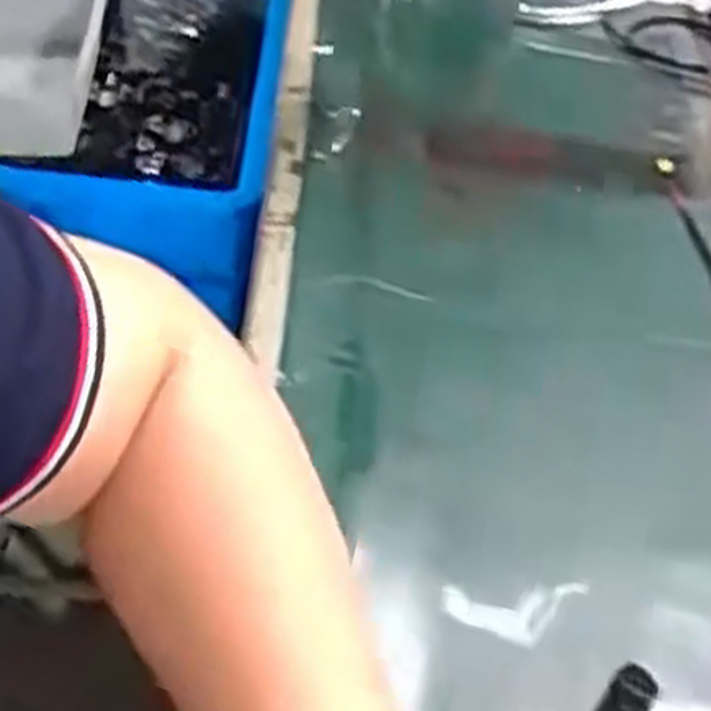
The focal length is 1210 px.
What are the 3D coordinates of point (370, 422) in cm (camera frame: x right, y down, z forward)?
(0.7, 3.3, 59.4)

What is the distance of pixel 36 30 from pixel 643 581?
0.72m

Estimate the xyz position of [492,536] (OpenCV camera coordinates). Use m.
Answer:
(0.064, 0.084, 0.568)

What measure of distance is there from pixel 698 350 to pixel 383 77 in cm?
33.0

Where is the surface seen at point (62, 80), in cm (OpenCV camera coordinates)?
(-25.2, -23.6, 102.4)

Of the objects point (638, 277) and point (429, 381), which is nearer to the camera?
point (429, 381)

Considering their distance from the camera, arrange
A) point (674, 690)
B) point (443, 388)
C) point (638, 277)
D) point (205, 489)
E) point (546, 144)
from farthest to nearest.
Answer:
point (546, 144) > point (638, 277) > point (443, 388) > point (674, 690) > point (205, 489)

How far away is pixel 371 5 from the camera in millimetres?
877

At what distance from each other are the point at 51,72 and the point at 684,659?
731mm

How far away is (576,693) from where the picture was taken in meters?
0.54

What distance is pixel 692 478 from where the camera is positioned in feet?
1.97

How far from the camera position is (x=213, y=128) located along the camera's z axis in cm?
101.4

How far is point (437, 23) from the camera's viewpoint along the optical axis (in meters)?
0.89

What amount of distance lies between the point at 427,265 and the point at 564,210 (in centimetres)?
11.6

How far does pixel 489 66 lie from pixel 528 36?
0.06 m

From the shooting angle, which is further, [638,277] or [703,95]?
[703,95]

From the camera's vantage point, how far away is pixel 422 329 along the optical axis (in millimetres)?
653

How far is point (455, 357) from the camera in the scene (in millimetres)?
644

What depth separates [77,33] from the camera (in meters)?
1.01

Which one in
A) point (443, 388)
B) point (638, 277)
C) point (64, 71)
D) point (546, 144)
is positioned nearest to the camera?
point (443, 388)

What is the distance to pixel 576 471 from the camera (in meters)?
0.60

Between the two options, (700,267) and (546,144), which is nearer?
(700,267)

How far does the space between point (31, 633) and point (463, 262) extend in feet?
2.53
